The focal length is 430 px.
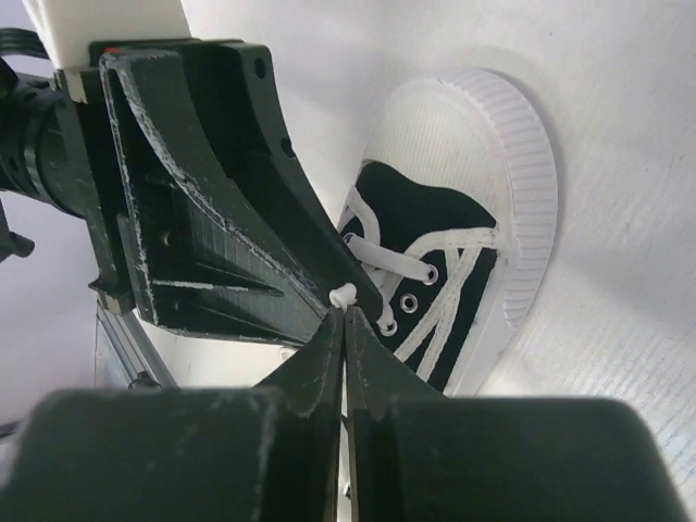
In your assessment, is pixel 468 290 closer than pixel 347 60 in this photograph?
Yes

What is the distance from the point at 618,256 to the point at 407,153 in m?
0.095

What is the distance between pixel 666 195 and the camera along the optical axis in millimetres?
153

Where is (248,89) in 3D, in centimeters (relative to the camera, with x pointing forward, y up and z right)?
(16.0, 6.7, -3.8)

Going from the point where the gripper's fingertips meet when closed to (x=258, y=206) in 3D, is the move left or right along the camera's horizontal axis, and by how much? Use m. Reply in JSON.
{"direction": "left", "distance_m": 0.036}

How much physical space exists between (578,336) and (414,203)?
0.294ft

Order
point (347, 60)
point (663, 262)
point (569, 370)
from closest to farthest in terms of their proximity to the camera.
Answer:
point (663, 262) → point (569, 370) → point (347, 60)

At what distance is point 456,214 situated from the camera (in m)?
0.173

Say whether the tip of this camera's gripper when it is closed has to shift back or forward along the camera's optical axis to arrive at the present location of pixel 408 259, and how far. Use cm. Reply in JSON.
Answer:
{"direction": "forward", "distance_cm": 3.0}

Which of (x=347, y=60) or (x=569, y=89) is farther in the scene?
(x=347, y=60)

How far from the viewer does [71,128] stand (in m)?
0.139

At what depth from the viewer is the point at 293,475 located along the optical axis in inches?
1.73

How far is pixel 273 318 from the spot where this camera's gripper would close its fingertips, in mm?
31

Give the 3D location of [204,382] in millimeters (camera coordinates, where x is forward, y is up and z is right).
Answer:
(452, -123, -154)

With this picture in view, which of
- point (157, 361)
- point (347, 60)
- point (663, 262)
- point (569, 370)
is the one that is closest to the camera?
point (663, 262)

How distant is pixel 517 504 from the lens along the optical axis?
0.028 meters

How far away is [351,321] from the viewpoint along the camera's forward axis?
0.409 ft

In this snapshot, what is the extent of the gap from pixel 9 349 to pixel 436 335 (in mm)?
759

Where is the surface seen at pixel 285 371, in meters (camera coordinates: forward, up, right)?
(0.088, -0.022, -0.013)

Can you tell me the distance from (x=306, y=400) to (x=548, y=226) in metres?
0.139

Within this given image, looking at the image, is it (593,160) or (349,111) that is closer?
(593,160)

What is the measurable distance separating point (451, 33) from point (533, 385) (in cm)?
17.3

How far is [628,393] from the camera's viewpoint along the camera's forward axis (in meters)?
0.169

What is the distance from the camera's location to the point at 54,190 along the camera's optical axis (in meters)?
0.173

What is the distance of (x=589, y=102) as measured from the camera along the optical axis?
0.167 meters

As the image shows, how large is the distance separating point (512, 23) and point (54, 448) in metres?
0.217

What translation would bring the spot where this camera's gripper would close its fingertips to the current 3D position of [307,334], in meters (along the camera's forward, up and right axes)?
(0.010, -0.008, -0.014)
